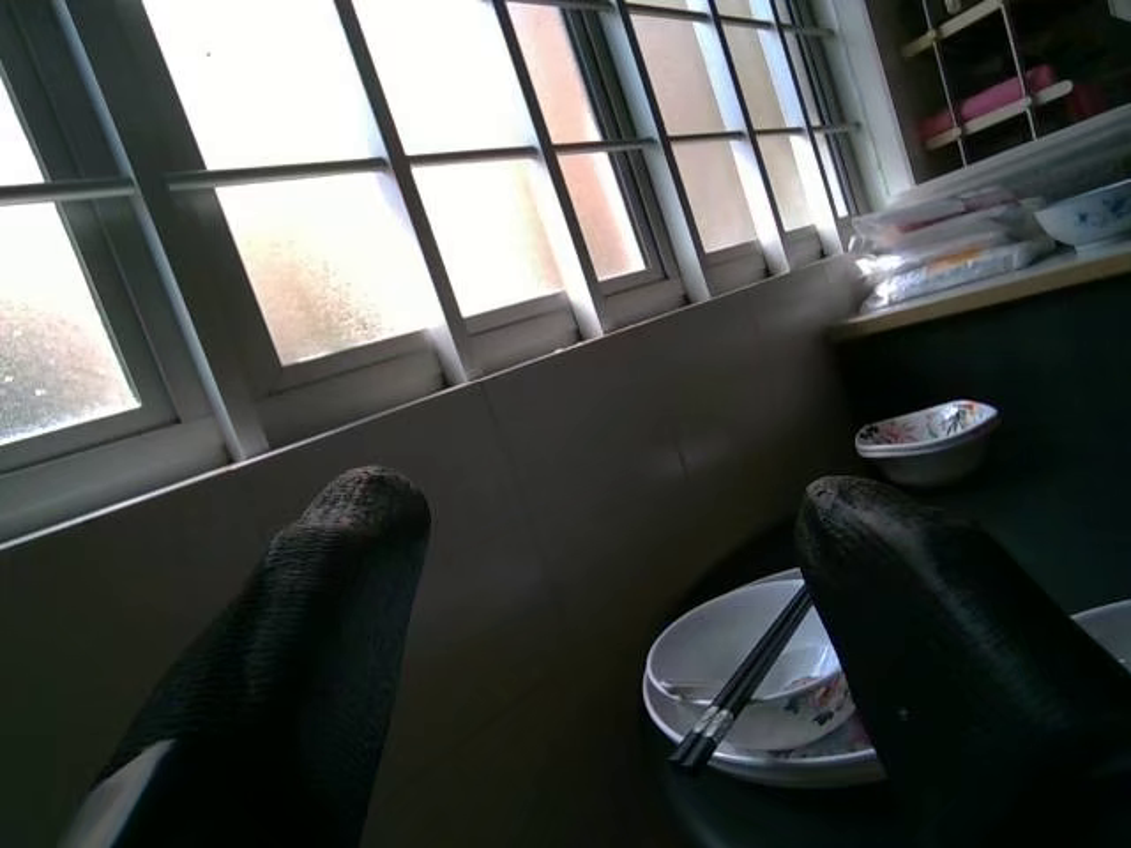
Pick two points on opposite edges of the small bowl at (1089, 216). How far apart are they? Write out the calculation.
Real span: about 5.8 cm
Opposite edges: (1082, 195), (1098, 244)
Span in pixels = sqrt((1098 - 1082)^2 + (244 - 195)^2) = 52 px
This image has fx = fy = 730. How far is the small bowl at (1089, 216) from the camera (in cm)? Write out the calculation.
Depth = focal length * real span / span in pixels = 730 * 5.8 / 52 = 81.4 cm
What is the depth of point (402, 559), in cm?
9.1
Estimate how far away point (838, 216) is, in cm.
116.0
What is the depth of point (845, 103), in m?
1.218
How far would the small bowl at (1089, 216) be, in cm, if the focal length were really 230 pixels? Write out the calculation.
Depth = focal length * real span / span in pixels = 230 * 5.8 / 52 = 25.7 cm
